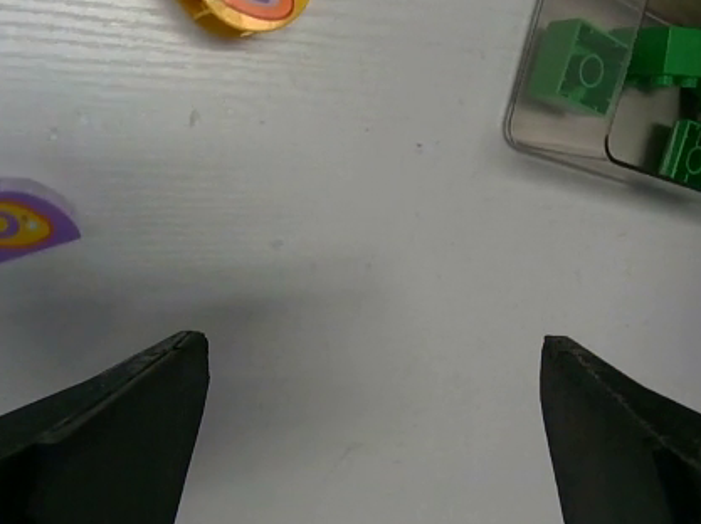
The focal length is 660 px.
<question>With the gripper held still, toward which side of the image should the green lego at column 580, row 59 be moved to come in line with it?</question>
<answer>left</answer>
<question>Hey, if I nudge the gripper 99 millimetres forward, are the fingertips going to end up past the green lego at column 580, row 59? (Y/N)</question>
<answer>N</answer>
